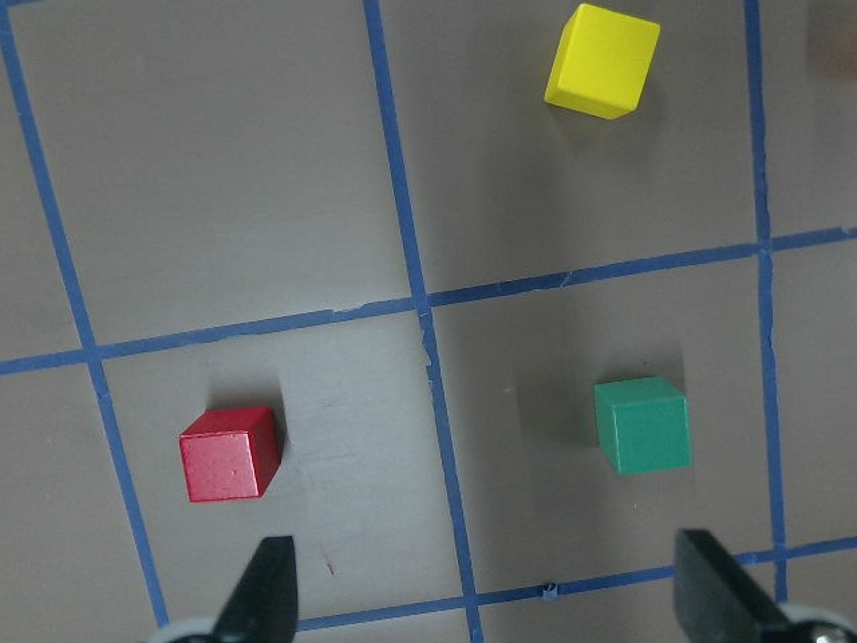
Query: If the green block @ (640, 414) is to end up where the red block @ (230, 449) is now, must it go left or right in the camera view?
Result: Left
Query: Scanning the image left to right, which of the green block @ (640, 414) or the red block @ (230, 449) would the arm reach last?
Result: The green block
